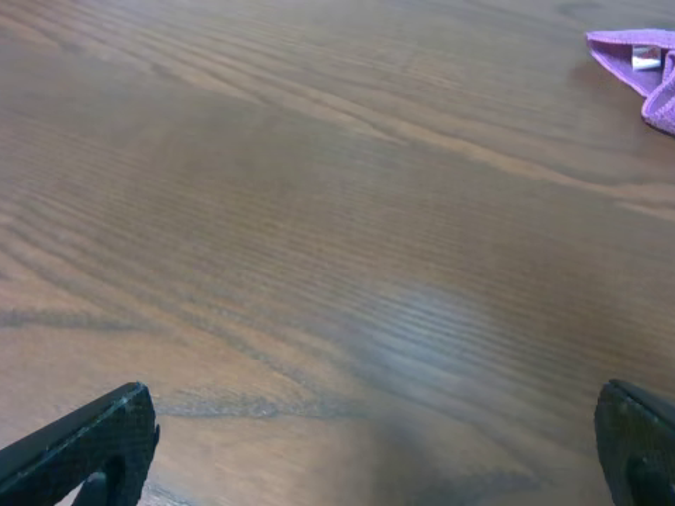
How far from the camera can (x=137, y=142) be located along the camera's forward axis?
30.2 cm

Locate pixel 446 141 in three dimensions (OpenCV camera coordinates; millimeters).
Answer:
(75, -76, 306)

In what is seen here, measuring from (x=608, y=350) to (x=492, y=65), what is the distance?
24.8cm

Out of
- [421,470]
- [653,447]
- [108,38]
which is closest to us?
[653,447]

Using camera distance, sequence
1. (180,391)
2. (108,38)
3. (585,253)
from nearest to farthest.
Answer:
(180,391) → (585,253) → (108,38)

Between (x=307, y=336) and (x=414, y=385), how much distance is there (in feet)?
0.183

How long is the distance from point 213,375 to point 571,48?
38.9cm

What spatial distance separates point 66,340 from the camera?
22.2 centimetres

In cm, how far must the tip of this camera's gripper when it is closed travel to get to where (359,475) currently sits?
10.8

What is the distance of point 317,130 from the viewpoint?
12.25 inches

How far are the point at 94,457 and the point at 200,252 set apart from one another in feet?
0.588

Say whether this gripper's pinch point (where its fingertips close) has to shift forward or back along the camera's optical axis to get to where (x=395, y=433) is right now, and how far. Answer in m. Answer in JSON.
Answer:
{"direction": "forward", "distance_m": 0.101}

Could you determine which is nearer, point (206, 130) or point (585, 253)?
point (585, 253)

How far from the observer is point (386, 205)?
0.891 feet

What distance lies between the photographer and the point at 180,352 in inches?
8.59

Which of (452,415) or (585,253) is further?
(585,253)

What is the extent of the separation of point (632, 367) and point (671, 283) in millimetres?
64

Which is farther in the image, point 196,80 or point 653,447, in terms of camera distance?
point 196,80

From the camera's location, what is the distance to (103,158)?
0.963ft

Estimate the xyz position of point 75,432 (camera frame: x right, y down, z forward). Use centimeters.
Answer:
(-4.1, 2.8, 7.5)

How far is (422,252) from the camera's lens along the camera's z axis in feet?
0.827

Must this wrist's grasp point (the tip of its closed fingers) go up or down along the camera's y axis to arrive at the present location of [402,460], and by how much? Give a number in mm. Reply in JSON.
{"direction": "down", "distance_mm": 53}

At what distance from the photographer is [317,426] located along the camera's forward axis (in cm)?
19.8

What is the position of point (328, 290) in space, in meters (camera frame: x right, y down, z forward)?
(-0.004, 0.019, 0.238)

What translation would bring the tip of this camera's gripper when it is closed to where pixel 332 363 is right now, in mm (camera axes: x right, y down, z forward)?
(-8, 17, 120)

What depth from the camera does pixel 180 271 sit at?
24.4cm

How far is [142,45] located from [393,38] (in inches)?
7.93
